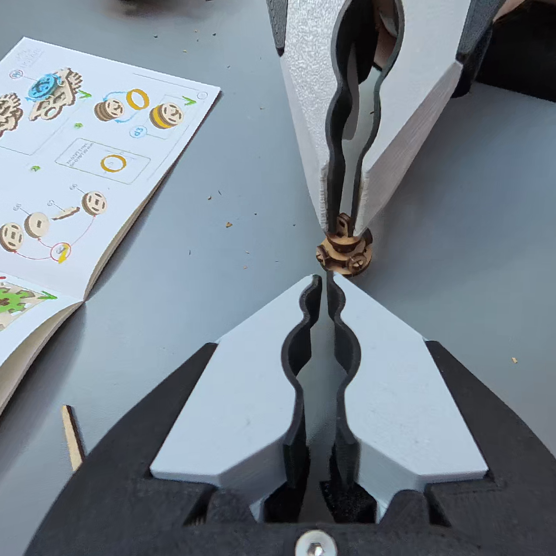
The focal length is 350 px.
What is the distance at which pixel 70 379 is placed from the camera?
16.4 centimetres

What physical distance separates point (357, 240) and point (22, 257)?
0.163 meters

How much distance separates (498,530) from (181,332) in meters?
0.144

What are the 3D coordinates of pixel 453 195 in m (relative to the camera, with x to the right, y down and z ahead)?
(0.100, -0.045, 0.188)

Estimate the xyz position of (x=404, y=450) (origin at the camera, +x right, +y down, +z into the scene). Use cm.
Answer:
(2.5, 3.4, 6.2)

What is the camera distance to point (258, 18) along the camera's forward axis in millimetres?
273

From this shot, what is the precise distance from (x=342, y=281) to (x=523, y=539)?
0.086 metres

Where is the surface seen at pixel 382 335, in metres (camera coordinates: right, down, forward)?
(0.030, 0.017, 0.094)

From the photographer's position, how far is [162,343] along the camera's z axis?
16.7cm

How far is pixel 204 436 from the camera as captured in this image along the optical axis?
7.1cm

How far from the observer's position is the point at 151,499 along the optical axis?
61 mm

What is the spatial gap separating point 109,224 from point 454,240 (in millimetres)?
177

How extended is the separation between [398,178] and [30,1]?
31.6 centimetres

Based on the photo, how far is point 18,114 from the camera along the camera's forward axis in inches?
9.56

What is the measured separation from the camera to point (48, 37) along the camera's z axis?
0.910 feet

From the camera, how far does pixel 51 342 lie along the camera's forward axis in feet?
0.568

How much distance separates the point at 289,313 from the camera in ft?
0.353
